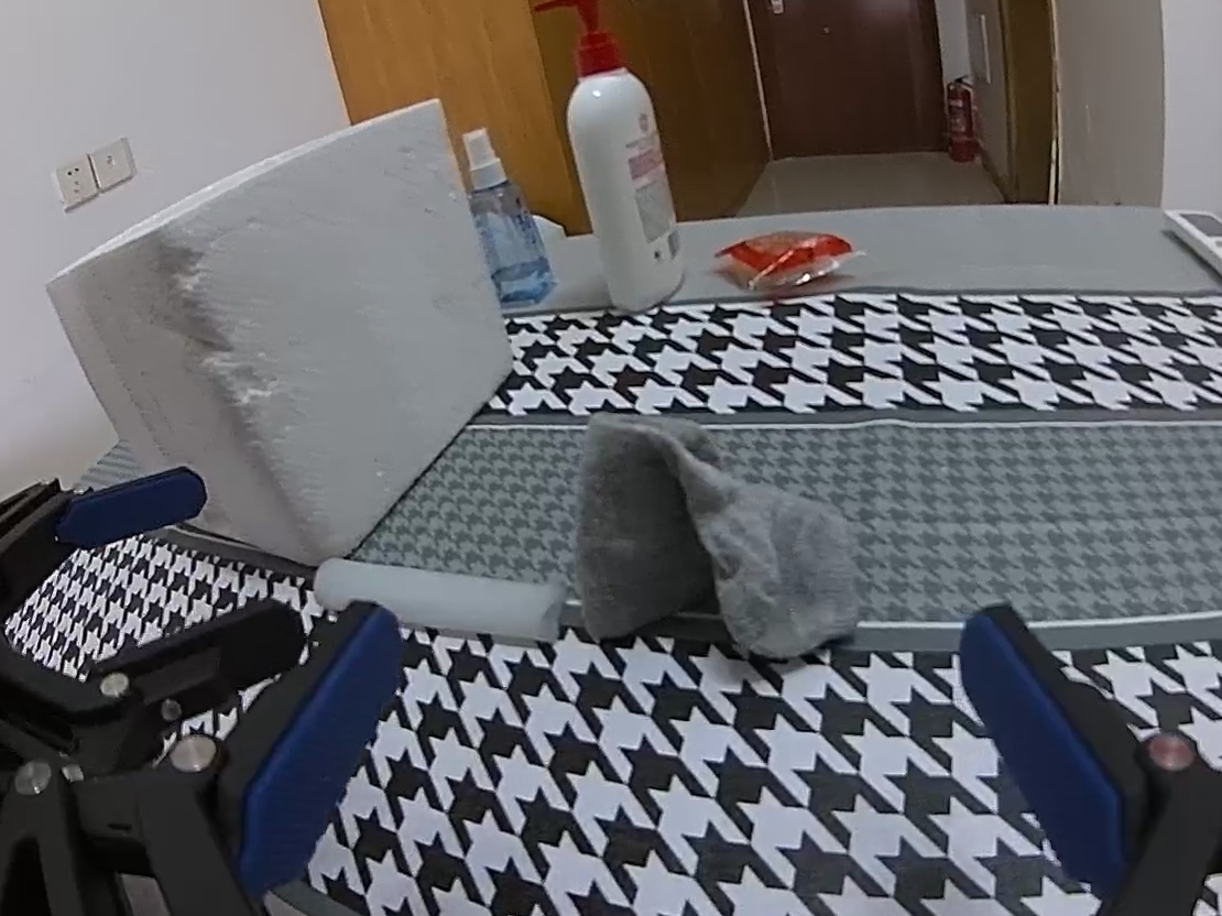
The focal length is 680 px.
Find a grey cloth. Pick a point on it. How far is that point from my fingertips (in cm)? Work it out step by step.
Where the fingertips would meet: pixel (684, 599), depth ≈ 12.9 cm
Grey cloth: pixel (668, 526), depth ≈ 18.8 cm
Ahead = object depth - fingertip depth = 18.8 - 12.9 = 5.9 cm
Right of the fingertips ≈ -0.4 cm
Down from the fingertips ≈ -0.5 cm
Straight-line distance = sqrt(ahead^2 + right^2 + down^2) = sqrt(5.9^2 + (-0.4)^2 + (-0.5)^2) = 5.9 cm
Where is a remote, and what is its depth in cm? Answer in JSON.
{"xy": [1201, 232], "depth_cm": 34.2}
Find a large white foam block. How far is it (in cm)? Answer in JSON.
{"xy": [295, 333], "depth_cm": 23.3}
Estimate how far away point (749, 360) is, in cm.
34.2
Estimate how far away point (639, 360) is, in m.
0.364
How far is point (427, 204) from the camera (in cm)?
30.0
